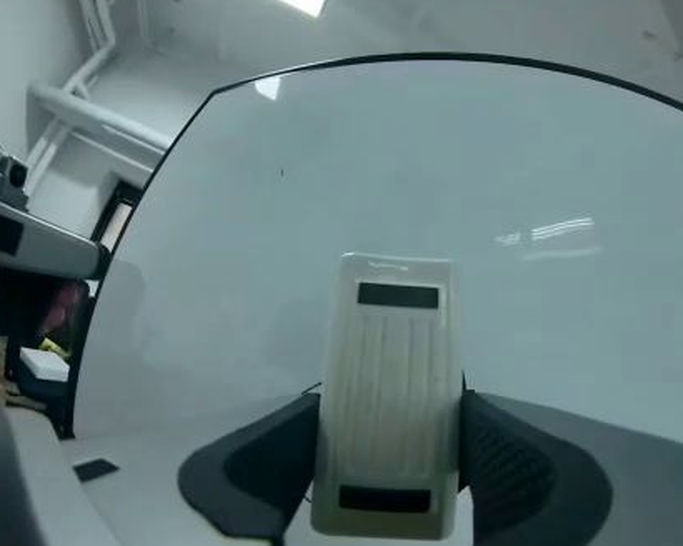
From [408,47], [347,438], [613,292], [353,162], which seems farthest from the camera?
[408,47]

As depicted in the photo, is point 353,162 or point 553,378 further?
point 353,162

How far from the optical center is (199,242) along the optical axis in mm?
338

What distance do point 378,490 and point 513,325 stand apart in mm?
156

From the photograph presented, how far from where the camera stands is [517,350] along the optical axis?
0.157 m

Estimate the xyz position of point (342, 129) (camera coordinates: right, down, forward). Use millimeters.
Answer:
(-3, -191, 311)

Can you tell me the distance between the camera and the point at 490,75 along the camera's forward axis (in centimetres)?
25.6

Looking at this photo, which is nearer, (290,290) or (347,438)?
(347,438)

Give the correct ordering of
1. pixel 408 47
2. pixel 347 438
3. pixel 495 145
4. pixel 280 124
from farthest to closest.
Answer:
1. pixel 408 47
2. pixel 280 124
3. pixel 495 145
4. pixel 347 438

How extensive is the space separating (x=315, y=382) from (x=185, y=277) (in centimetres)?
23.8

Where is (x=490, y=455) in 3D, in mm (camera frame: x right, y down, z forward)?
(41, 53, 55)

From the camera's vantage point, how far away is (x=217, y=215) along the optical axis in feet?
1.122

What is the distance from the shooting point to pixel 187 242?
1.150 feet

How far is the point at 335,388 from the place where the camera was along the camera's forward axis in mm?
87

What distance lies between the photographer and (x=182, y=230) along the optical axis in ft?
1.200

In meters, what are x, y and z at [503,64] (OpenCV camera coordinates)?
(0.222, -0.309, 0.255)

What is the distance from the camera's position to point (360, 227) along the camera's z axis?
247mm

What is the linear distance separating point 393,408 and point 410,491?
3.2 cm

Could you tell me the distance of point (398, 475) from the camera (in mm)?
72

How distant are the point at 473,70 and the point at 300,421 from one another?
43.6 centimetres

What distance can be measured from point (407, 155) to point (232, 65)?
292.7 cm

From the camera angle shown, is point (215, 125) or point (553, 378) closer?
point (553, 378)

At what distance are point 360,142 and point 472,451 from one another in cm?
31.5
